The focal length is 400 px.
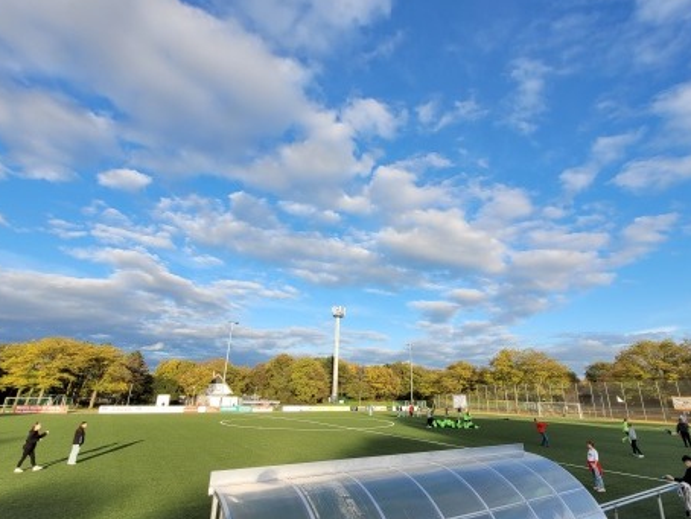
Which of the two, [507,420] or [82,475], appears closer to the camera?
[82,475]

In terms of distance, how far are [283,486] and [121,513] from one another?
10036mm

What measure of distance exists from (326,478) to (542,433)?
25.1m

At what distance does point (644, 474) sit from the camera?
56.8 ft

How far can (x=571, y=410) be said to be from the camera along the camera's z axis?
206 ft

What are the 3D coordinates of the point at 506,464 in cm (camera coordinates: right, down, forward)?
(311, 399, 732)

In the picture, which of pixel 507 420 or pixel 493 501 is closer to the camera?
pixel 493 501

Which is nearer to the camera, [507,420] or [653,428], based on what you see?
[653,428]

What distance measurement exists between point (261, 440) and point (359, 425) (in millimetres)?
16899

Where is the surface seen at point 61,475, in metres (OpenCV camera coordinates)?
(-11.86, 9.15, 16.68)

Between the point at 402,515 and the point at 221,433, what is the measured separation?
1281 inches

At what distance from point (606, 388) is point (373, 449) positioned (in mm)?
51637

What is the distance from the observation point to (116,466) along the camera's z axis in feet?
61.5

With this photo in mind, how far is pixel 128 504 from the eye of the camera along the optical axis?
42.5ft

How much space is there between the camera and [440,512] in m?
5.61

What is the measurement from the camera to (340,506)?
5.18 m

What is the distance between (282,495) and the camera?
514 cm

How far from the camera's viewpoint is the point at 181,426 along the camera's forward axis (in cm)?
3846

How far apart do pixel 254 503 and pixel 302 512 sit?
0.60 meters

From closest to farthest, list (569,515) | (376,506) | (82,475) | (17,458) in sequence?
(376,506), (569,515), (82,475), (17,458)

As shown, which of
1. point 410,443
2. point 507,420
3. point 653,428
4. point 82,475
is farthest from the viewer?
point 507,420

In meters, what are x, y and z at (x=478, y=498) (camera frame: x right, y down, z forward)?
(2.16, 3.88, 6.12)

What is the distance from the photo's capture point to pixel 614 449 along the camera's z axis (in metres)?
25.1
